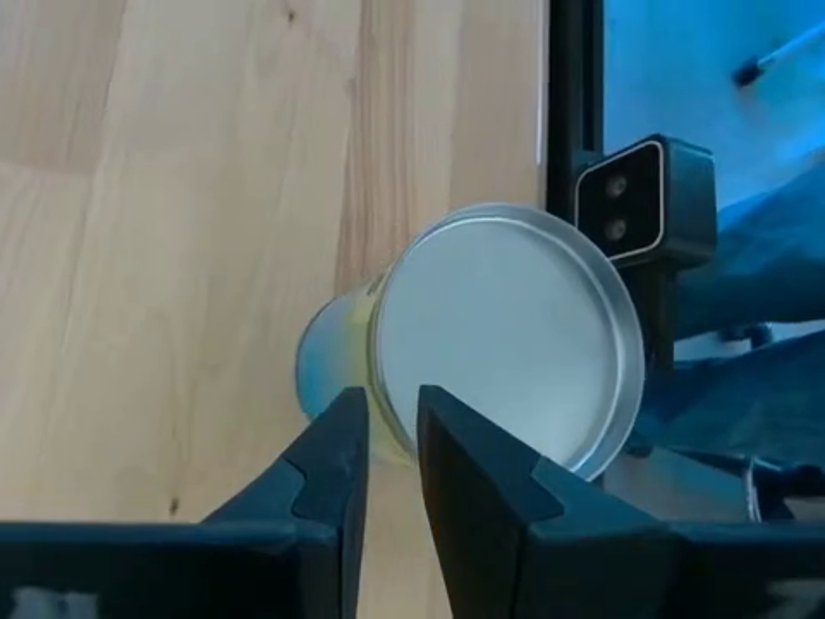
Q1. Relative move from jaws to the blue-labelled can at (502, 336)?
A: left by 0.029 metres, up by 0.007 metres and forward by 0.024 metres
B: right by 0.029 metres, up by 0.007 metres and forward by 0.024 metres
A1. B

